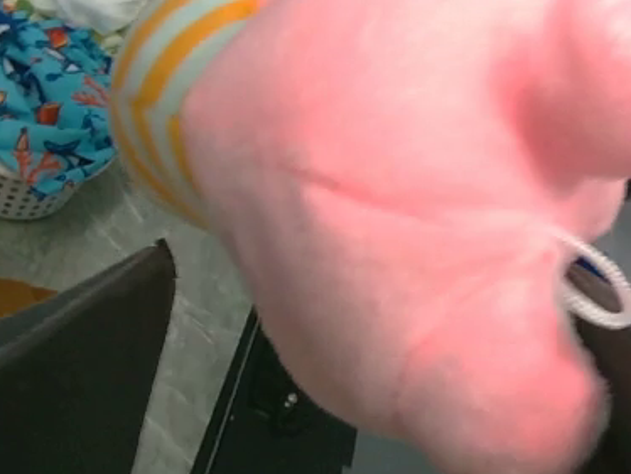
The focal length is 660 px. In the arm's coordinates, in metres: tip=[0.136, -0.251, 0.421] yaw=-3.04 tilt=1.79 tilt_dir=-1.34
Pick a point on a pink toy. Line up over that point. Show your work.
Pink toy: at (427, 118)
Spot straight below the gripper: (352, 264)
Error right in the image ≈ -0.010 m, ignoring height (the point only appears right of the landing spot because of the viewpoint)
Error up in the image ≈ -0.009 m, ignoring height (the point only appears above the landing spot because of the viewpoint)
Image right, in the arm's axes = (cos(yaw), sin(yaw)) = (cos(-3.04), sin(-3.04)) = (-0.995, -0.101)
Image up, in the arm's axes = (-sin(yaw), cos(yaw)) = (0.101, -0.995)
Move = error right · image right + error up · image up = -0.010 · (-0.995, -0.101) + (-0.009) · (0.101, -0.995) = (0.009, 0.010) m
Target = tip + move = (0.136, -0.251) + (0.009, 0.010) = (0.145, -0.241) m
Distance to move = √(0.009² + 0.010²) = 0.013 m
Already lined up (within 0.02 m)? 0.013 < 0.02, so yes
